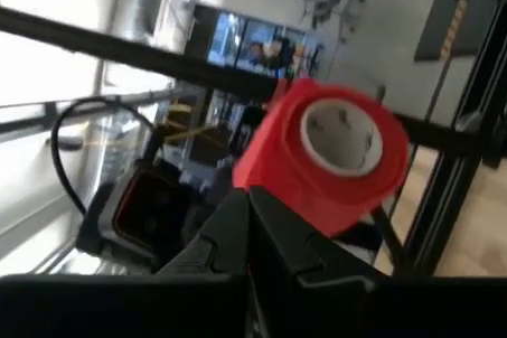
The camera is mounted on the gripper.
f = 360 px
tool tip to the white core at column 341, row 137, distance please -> 4.5 centimetres
